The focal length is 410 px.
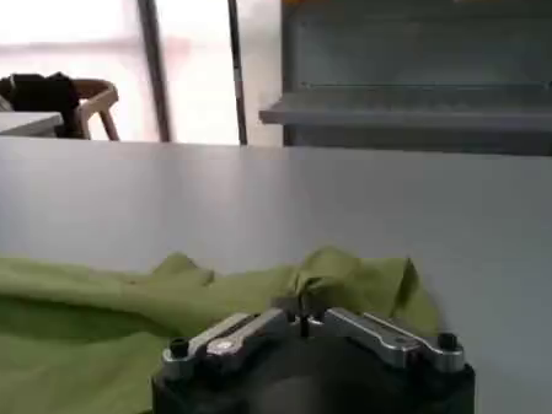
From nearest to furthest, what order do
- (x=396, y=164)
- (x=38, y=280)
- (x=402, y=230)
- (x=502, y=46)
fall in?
(x=38, y=280) → (x=402, y=230) → (x=396, y=164) → (x=502, y=46)

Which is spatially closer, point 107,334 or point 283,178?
point 107,334

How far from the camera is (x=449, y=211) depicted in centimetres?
39.2

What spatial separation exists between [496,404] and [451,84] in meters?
1.340

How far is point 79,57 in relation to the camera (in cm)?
202.2

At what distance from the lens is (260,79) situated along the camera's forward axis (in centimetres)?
172.8

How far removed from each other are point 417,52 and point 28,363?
4.527 ft

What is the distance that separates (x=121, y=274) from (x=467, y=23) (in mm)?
1334

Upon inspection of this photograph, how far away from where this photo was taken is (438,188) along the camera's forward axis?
0.444 m

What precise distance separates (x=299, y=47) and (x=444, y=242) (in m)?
1.239

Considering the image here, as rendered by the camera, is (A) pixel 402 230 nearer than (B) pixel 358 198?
Yes

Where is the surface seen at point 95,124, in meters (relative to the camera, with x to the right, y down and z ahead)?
(-0.919, -0.418, 2.109)

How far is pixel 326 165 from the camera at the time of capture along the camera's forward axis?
0.533 m

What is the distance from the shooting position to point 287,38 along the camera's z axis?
4.689 feet

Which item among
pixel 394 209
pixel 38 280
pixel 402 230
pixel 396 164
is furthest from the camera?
pixel 396 164

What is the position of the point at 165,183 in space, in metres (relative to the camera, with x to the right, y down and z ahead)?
(-0.135, -0.028, 0.504)

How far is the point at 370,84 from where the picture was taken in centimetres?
141.0

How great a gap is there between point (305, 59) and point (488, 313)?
1323 mm

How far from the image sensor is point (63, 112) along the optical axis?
182.8 centimetres

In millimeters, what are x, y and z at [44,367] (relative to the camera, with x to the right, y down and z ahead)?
(-132, 92, 233)

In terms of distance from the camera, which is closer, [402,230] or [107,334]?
[107,334]

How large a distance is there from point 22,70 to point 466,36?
2.117 metres

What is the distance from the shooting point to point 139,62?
1.931 metres
